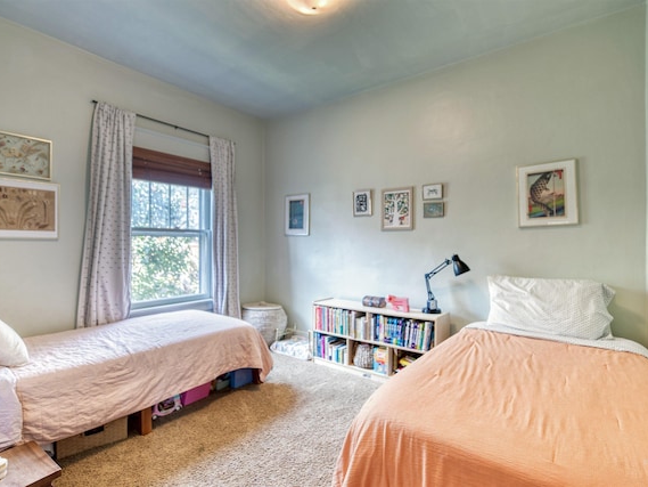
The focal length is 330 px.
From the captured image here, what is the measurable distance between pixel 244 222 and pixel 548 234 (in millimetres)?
3122

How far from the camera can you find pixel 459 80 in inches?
111

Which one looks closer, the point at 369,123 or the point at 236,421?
the point at 236,421

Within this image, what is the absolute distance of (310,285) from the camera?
3835 mm

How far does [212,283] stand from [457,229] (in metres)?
2.58

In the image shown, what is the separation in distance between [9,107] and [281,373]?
2.93m

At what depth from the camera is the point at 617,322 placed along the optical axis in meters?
2.19

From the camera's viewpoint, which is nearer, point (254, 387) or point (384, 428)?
point (384, 428)

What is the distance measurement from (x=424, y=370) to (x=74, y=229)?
2.83 m

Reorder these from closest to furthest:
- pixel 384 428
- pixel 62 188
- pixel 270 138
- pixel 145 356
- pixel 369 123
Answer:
1. pixel 384 428
2. pixel 145 356
3. pixel 62 188
4. pixel 369 123
5. pixel 270 138

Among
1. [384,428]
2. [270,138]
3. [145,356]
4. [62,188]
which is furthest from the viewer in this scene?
[270,138]

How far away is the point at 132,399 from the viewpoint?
201cm

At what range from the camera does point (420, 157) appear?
303 centimetres

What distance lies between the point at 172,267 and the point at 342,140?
87.7 inches

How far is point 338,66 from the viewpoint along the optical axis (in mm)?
2868

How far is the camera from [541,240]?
8.07 feet

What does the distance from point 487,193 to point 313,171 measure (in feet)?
6.23

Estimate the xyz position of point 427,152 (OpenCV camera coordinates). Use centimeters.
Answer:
(96, -84, 299)

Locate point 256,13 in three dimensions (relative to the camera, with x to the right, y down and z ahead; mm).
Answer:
(-444, -1534, 2192)

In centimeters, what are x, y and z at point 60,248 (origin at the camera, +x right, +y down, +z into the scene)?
(-206, 3, 263)

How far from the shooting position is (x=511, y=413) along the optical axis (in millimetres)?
1173

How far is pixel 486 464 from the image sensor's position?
95 centimetres

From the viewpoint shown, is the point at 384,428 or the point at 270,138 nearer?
the point at 384,428
